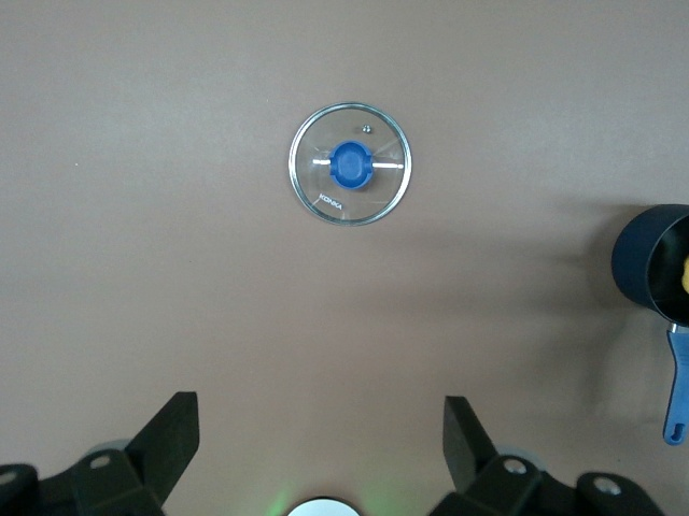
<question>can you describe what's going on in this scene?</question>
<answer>a clear round lid with a blue knob lies on a plain, light greyish surface, and a dark blue pot with a blue handle is partly in view on the right. the black gripper fingers poke in from the bottom corners, with a white round shape between them at the bottom edge.</answer>
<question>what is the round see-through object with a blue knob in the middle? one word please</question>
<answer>lid</answer>
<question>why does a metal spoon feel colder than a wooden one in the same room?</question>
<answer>metal conducts heat away from your hand faster than wood does.</answer>
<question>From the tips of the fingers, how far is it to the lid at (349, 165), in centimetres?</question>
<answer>About 43cm</answer>
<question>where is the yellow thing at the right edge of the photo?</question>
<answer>inside the dark blue pot</answer>
